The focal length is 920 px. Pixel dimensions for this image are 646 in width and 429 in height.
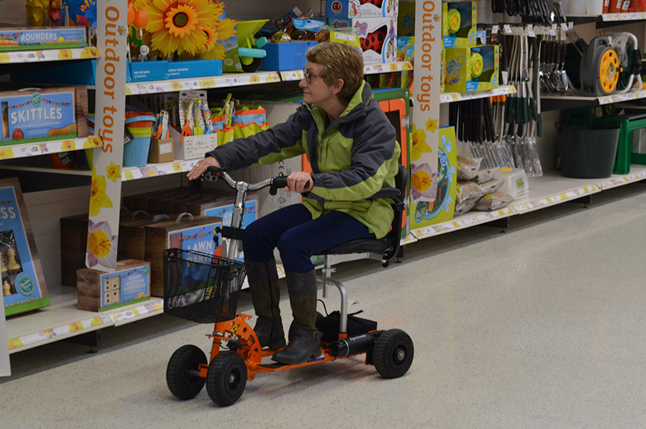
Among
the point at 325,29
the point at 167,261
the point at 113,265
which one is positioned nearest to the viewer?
the point at 167,261

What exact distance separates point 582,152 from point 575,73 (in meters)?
0.63

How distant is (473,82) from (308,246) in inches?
109

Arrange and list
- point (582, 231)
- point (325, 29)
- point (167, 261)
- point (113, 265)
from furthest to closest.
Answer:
point (582, 231), point (325, 29), point (113, 265), point (167, 261)

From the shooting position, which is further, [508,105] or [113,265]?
[508,105]

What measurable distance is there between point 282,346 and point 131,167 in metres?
1.08

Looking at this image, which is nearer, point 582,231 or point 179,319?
point 179,319

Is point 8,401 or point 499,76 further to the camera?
point 499,76

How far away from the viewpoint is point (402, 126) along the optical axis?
5.29 meters

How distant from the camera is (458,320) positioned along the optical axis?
4316 millimetres

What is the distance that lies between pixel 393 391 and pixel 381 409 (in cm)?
20

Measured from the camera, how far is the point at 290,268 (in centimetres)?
336

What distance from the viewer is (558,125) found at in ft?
24.6

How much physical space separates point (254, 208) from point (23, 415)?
176 cm

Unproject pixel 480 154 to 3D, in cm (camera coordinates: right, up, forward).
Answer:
(116, 44, 678)

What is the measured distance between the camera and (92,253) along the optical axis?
3.81 meters

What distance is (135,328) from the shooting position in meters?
4.23

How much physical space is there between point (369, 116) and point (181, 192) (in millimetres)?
1648

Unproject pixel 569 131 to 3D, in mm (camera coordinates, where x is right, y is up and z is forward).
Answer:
(1980, 663, 7375)

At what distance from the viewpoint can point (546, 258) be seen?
18.1ft

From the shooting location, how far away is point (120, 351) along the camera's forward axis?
390cm

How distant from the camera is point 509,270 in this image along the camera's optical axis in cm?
526

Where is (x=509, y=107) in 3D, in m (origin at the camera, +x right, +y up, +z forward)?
(1.40, 0.80, 6.90)
